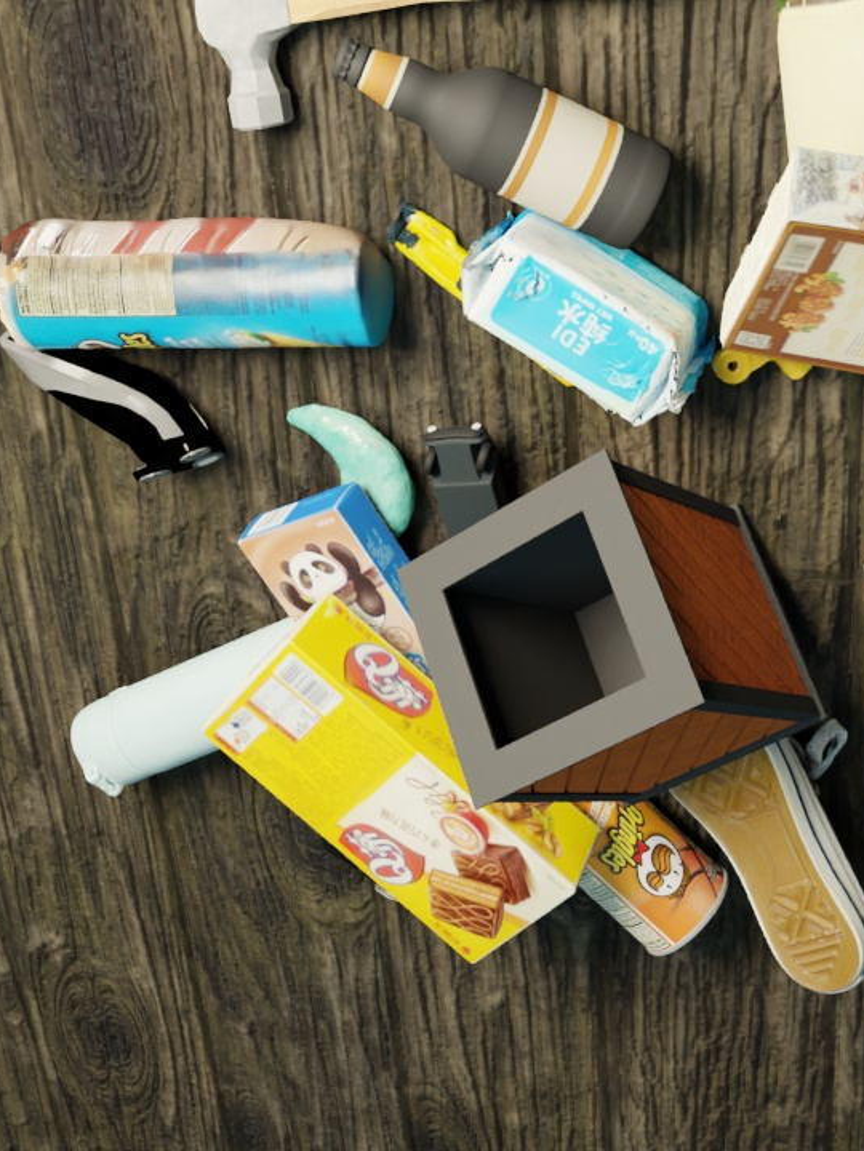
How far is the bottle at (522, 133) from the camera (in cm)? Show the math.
Edge pixels: (335, 56), (658, 204)
Real size across the view: about 18.7 cm
Apparent size = sqrt((658 - 335)^2 + (204 - 56)^2) = 355 px
Focal length: about 1470 px
Distance from the camera = focal length * real size / apparent size = 1470 * 18.7 / 355 = 77.4 cm
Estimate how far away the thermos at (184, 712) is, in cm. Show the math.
Edge pixels: (70, 729), (294, 629)
Real size across the view: about 16.9 cm
Apparent size = sqrt((294 - 70)^2 + (729 - 629)^2) = 245 px
Distance from the camera = focal length * real size / apparent size = 1470 * 16.9 / 245 = 101.4 cm
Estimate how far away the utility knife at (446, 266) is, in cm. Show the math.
Edge pixels: (388, 230), (572, 383)
Real size across the view: about 14.1 cm
Apparent size = sqrt((572 - 388)^2 + (383 - 230)^2) = 239 px
Distance from the camera = focal length * real size / apparent size = 1470 * 14.1 / 239 = 86.7 cm
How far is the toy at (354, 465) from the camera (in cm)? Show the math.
Edge pixels: (293, 408), (411, 519)
Real size across the view: about 10.3 cm
Apparent size = sqrt((411 - 293)^2 + (519 - 408)^2) = 162 px
Distance from the camera = focal length * real size / apparent size = 1470 * 10.3 / 162 = 93.5 cm
